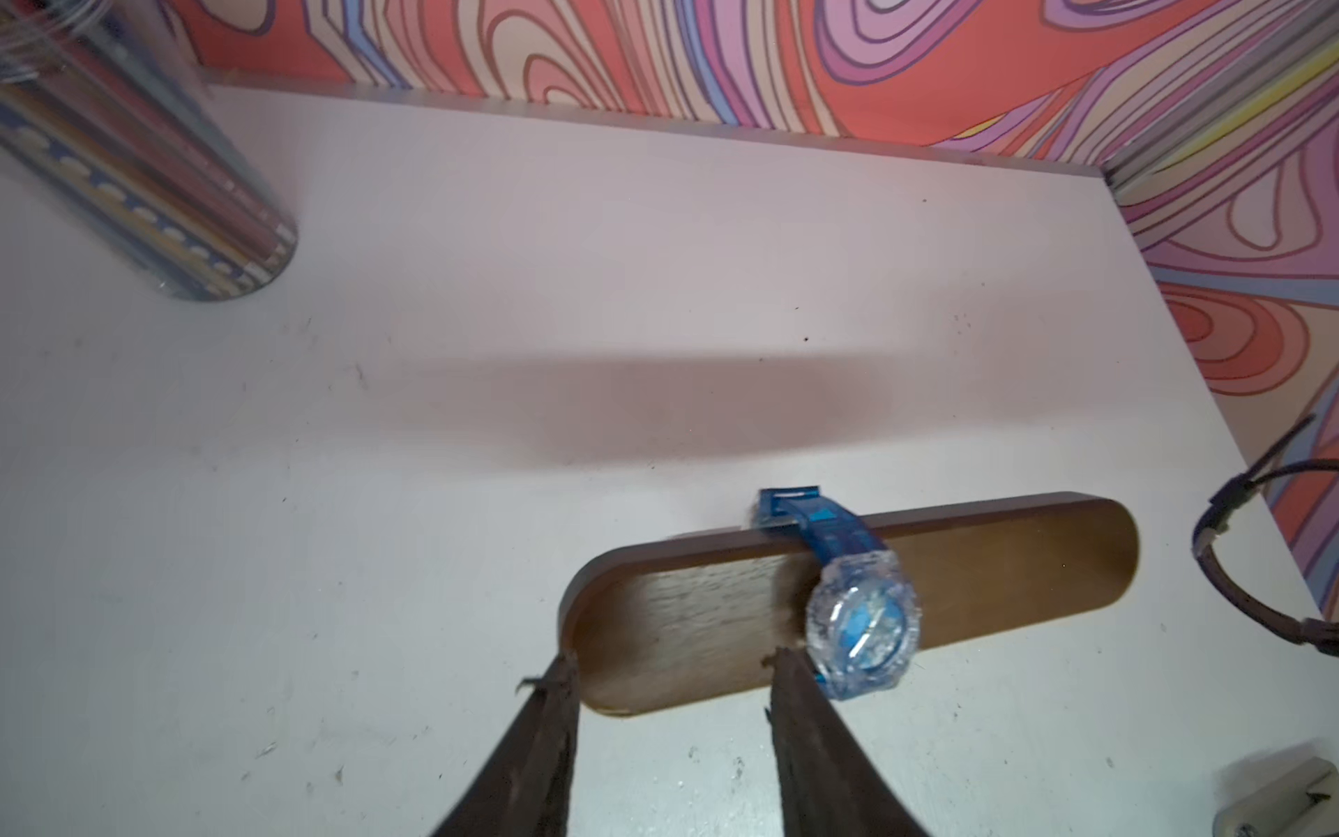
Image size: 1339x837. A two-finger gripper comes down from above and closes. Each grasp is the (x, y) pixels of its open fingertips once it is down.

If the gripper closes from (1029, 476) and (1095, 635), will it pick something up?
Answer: No

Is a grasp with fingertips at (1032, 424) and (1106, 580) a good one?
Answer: No

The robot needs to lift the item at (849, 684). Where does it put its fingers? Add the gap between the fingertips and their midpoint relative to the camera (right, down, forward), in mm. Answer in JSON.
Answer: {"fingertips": [[868, 484], [912, 683]], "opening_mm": 68, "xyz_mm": [84, 60, 180]}

